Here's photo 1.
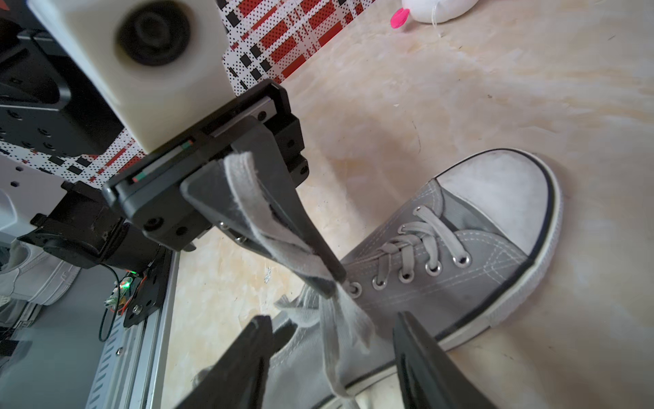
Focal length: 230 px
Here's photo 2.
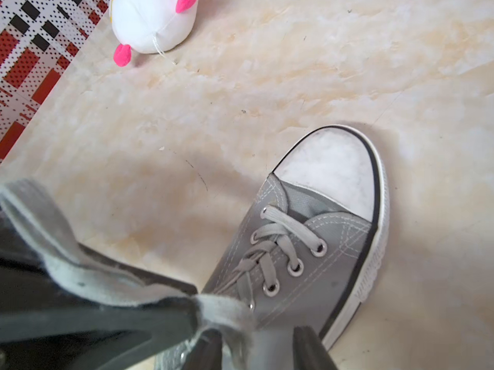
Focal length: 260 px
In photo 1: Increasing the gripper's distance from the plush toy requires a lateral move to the left.
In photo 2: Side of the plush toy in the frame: left.
